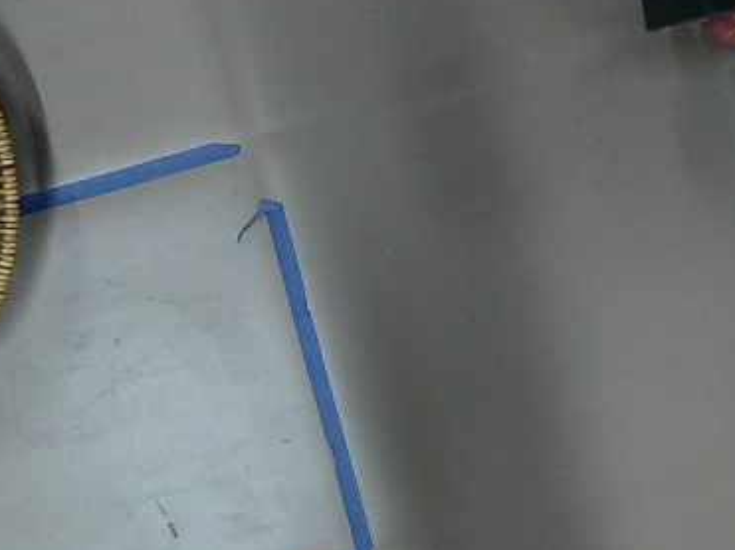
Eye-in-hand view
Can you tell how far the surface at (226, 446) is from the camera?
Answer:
around 48.5 centimetres
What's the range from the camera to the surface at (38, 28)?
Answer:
around 45.9 centimetres
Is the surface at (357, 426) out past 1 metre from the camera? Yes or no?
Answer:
no
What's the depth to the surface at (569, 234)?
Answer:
around 48.7 centimetres
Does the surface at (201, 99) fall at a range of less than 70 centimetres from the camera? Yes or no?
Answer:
yes
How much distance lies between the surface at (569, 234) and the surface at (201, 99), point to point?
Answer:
around 20.2 centimetres
